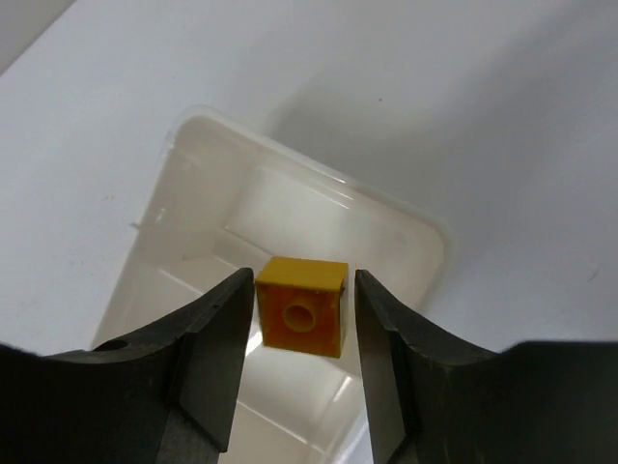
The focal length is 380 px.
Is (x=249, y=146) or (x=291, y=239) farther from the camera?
(x=291, y=239)

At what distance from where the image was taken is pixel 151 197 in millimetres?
184

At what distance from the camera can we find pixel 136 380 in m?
0.06

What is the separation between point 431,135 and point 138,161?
0.696ft

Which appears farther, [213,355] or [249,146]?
[249,146]

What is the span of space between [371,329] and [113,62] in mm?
291

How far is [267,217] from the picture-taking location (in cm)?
26.4

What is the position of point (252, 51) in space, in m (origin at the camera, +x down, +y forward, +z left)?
(-0.124, 0.263, 0.045)

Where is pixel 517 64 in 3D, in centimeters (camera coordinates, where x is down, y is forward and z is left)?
(-10.1, 23.1, -12.3)

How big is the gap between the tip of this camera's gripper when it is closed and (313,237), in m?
0.11

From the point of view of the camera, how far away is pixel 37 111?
11.77 inches

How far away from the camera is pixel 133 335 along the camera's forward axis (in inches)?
3.24

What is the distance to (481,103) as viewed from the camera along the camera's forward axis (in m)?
0.24

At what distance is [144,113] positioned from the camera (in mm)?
281

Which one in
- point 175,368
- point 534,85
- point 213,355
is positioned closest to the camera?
point 175,368

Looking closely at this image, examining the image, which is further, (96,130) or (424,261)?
(96,130)

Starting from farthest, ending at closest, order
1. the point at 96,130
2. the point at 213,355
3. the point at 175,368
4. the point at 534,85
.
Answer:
the point at 96,130 → the point at 534,85 → the point at 213,355 → the point at 175,368

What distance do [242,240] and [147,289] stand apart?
73 mm

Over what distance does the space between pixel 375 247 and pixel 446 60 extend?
12.8 centimetres

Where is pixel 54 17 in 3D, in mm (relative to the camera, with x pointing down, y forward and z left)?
(-163, 290, 203)

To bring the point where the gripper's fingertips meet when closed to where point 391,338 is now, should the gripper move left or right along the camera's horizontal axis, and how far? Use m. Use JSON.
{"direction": "right", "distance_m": 0.022}

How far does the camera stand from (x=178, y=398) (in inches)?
2.80

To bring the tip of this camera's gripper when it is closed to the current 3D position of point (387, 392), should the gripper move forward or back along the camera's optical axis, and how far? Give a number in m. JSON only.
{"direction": "back", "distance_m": 0.070}

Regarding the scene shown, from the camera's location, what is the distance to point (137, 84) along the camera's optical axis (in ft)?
0.92

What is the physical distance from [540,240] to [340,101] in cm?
15.5

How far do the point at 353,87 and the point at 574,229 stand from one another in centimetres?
16.4

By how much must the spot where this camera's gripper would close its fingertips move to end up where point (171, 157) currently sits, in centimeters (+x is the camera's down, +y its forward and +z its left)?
(-5.4, 3.3, 6.5)
